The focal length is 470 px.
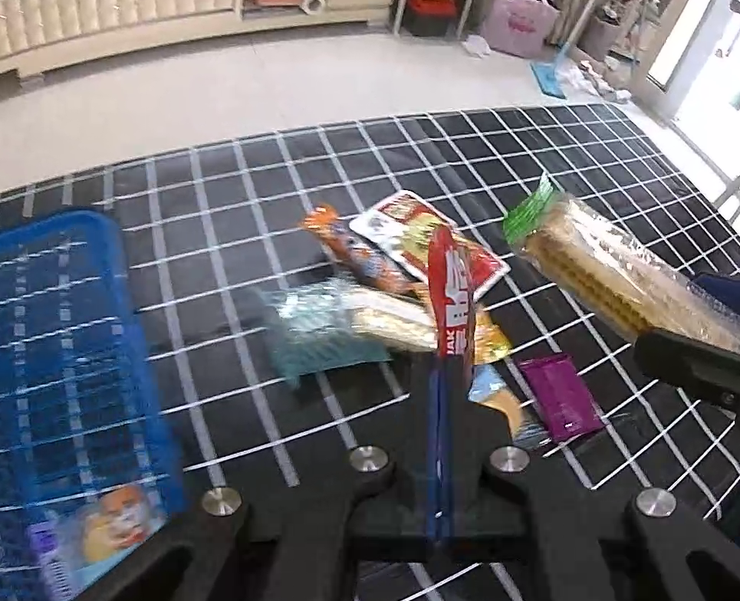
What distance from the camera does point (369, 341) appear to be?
0.334 m

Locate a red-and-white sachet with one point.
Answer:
[419, 241]

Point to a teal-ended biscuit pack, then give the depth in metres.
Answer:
(344,326), 0.331 metres

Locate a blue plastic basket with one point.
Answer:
[14, 340]

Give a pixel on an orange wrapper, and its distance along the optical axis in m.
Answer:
(350, 255), 0.377 m

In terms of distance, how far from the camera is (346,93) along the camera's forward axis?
127.3 centimetres

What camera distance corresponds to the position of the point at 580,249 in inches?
5.16

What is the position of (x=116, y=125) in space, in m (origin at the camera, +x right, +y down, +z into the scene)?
(-0.702, -0.439, 1.073)

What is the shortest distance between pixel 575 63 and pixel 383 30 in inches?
31.74

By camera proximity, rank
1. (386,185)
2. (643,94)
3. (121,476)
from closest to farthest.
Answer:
(121,476) < (386,185) < (643,94)

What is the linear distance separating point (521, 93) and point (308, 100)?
743 millimetres

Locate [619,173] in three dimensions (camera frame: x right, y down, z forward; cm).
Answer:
(33.6, -16.6, 55.3)

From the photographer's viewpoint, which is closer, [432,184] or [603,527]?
[603,527]

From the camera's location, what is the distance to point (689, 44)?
1.301 m

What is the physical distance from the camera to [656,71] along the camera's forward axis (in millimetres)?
1491

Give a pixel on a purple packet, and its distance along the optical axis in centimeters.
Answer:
(558, 394), 35.8 centimeters

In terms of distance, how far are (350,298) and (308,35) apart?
144.8 centimetres

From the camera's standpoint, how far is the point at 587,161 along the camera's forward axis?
1.826ft

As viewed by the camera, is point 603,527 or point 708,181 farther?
point 708,181

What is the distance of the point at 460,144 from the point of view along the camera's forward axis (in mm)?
530

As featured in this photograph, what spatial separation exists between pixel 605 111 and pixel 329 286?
23.09 inches

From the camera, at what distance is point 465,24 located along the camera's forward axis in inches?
62.95
